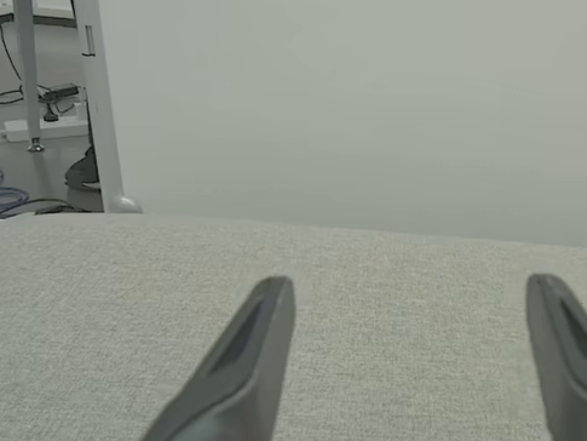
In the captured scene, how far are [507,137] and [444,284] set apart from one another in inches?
13.25

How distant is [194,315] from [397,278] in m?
0.142

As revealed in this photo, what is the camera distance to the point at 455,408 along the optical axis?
0.297 meters

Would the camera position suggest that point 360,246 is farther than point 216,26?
No

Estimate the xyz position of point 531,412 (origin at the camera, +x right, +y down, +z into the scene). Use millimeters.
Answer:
(125, 101, 293)

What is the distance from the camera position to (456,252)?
46.3 centimetres

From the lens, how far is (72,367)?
0.339 metres

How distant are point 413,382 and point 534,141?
45.5cm

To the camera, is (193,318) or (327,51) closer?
(193,318)

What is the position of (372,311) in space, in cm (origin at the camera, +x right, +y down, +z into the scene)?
(5.1, 5.9, 37.8)

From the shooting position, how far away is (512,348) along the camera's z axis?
0.339 metres

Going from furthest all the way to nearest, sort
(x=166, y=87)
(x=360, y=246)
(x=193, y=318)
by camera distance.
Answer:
(x=166, y=87)
(x=360, y=246)
(x=193, y=318)

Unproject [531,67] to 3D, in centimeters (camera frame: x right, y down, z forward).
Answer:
(26.5, -17.2, 63.7)

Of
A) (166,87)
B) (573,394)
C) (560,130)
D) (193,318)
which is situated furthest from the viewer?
(166,87)

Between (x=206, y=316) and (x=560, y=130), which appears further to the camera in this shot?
(x=560, y=130)

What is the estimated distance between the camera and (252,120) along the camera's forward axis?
0.744 meters

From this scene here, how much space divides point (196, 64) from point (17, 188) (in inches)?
35.99

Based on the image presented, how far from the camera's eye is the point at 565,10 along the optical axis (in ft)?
1.980

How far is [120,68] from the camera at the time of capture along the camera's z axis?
0.754 m

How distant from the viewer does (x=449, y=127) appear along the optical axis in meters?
0.689

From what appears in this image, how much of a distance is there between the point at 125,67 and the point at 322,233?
0.386m

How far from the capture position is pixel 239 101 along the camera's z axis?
2.416 feet

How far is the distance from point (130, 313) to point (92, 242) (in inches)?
4.57
